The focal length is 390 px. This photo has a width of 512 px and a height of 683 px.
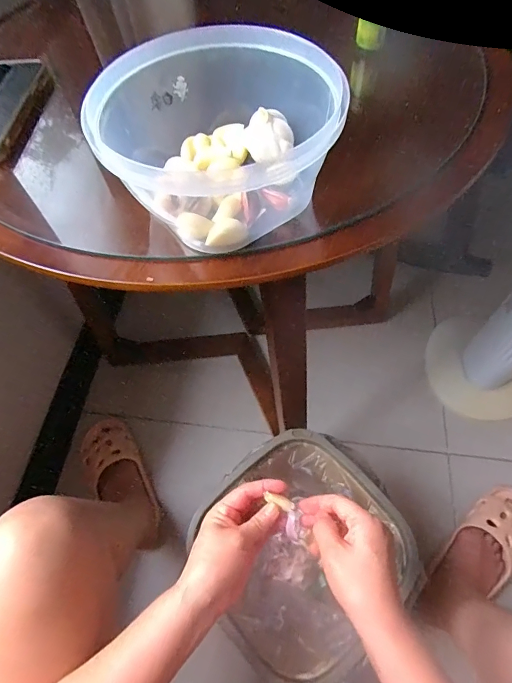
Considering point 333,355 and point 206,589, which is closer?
point 206,589

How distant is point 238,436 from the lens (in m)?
0.83

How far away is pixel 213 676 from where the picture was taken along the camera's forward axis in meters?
0.63

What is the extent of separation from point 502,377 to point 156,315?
0.74m

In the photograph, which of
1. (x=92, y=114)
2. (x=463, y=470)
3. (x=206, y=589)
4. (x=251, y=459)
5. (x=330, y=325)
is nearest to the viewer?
(x=92, y=114)

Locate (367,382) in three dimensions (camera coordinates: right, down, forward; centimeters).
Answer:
(24.6, 9.0, 86.4)

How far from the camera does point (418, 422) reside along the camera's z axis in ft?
2.70

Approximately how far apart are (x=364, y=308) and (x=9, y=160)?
0.72 metres

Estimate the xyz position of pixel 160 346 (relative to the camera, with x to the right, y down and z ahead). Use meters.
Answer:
(-0.229, 0.013, 0.941)

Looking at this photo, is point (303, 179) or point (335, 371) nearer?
point (303, 179)

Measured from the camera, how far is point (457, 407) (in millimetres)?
806

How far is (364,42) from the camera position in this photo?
0.39m

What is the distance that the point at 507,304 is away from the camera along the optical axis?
674 mm

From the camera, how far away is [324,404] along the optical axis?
32.82 inches

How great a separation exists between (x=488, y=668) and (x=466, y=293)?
68.0 centimetres

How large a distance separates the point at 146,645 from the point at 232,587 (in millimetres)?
76

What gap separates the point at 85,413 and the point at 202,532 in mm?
620

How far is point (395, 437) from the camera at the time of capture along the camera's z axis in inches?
31.94

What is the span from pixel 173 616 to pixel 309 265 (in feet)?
0.96

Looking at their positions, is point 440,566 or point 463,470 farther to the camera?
point 463,470

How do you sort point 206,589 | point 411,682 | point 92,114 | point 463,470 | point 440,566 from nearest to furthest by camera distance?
point 92,114
point 411,682
point 206,589
point 440,566
point 463,470

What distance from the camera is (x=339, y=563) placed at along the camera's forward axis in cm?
31.3

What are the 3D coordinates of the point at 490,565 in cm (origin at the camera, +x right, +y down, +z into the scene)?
(39.3, 37.4, 65.5)
